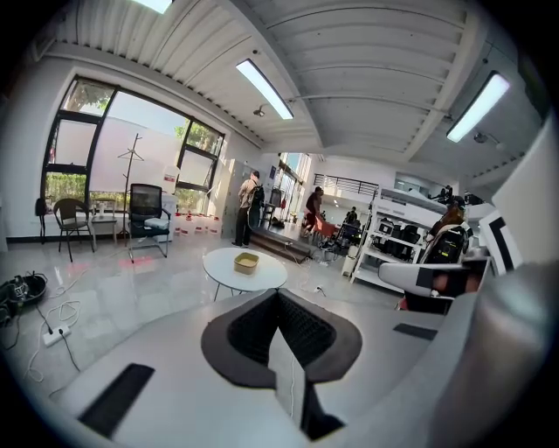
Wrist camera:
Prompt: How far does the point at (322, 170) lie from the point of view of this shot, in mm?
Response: roughly 5502 mm

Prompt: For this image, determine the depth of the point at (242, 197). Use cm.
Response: roughly 249.5 cm

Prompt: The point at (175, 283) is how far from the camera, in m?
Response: roughly 1.168 m

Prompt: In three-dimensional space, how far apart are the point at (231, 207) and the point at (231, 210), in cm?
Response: roughly 6.0 cm

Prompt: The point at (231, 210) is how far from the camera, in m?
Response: roughly 2.867 m

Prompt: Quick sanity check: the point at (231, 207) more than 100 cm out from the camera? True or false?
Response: true

